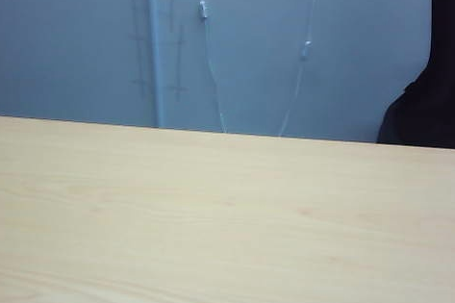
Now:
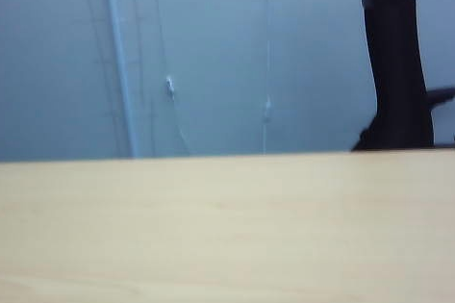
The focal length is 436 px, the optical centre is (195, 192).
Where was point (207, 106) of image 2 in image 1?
[241, 37]
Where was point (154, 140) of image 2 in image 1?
[179, 70]
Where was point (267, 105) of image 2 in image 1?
[307, 42]
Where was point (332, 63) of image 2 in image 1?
[385, 2]
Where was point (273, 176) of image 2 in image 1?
[356, 173]
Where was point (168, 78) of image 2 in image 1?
[202, 1]
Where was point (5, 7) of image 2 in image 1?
out of view
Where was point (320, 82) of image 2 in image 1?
[368, 22]
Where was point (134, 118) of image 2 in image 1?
[160, 43]
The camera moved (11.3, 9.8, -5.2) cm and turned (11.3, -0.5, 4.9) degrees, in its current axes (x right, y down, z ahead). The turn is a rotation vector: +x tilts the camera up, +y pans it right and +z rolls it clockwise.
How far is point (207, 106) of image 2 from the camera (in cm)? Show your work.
Same point in image 1: (241, 37)
Lens distortion: small
With the camera's turn undone = (241, 37) rotated by (-11.3, 0.5, -4.9) degrees = (233, 125)
Disparity in x = 233 − 207 = 26 px
Pixels from centre = 233 − 195 = 38 px
Depth = (focal length × move right − pixels from centre × move ahead) / disparity = (436 × 11.3 − 38 × (-5.2)) / 26 = (4926.8 − (-197.6)) / 26 = 5124.4 / 26 = 197.1 cm
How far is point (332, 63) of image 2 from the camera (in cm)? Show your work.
Same point in image 1: (385, 2)
Lens distortion: small
With the camera's turn undone = (385, 2) rotated by (-11.3, 0.5, -4.9) degrees = (365, 82)
Disparity in x = 365 − 332 = 33 px
Pixels from centre = 365 − 195 = 170 px
Depth = (focal length × move right − pixels from centre × move ahead) / disparity = (436 × 11.3 − 170 × (-5.2)) / 33 = (4926.8 − (-884)) / 33 = 5810.8 / 33 = 176.1 cm
